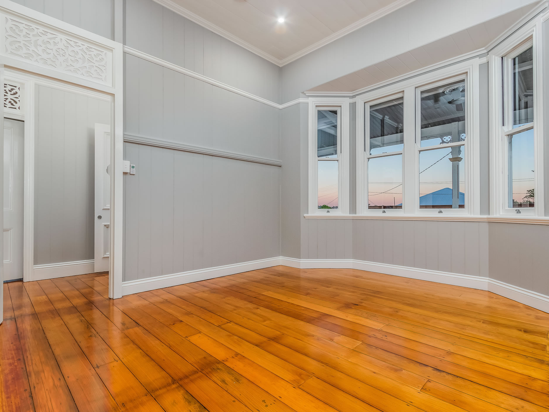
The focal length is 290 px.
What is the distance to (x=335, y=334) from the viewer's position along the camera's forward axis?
79.7 inches

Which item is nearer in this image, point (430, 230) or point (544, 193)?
point (544, 193)

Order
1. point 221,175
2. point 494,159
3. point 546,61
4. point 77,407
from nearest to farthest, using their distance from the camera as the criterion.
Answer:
point 77,407, point 546,61, point 494,159, point 221,175

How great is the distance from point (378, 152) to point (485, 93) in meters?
1.33

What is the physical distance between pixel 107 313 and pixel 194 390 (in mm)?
1455

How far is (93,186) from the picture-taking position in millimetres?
4233

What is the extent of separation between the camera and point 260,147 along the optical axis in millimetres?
4319

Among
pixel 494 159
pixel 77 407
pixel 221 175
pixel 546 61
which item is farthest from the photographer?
pixel 221 175

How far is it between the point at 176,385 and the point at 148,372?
0.22 m

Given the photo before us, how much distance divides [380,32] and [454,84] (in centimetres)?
108

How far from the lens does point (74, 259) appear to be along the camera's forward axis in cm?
408

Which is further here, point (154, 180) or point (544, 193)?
point (154, 180)

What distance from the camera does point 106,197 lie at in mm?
4157

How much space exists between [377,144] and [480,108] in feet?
4.05

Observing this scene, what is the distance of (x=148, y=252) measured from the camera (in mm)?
3117

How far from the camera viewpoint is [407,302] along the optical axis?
2720 millimetres

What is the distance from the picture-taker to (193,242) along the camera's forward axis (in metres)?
3.50

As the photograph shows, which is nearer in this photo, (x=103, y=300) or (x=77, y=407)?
(x=77, y=407)

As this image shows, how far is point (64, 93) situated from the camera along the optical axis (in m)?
4.04

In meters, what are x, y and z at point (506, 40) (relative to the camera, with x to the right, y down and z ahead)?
(2.28, -1.63, 2.85)

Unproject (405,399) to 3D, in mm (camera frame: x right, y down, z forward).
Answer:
(595, 880, 1326)

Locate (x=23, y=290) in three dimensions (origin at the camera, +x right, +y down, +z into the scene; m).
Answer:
(-2.79, 0.94, 3.28)

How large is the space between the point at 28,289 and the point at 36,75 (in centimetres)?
235
